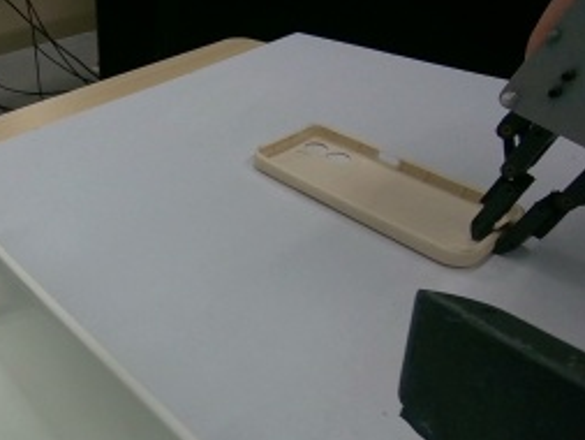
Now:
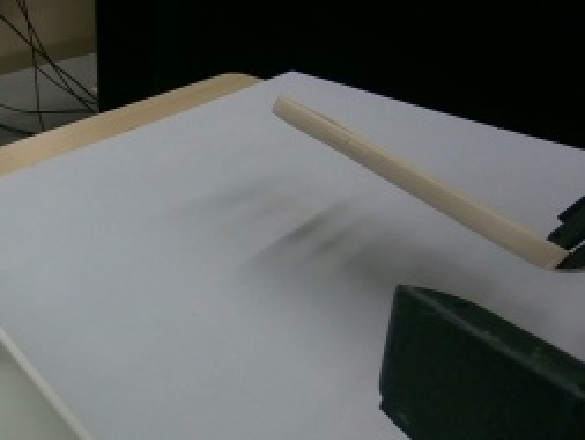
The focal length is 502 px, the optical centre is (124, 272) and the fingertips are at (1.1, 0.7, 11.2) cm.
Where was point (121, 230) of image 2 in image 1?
[129, 187]
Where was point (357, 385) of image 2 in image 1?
[373, 342]
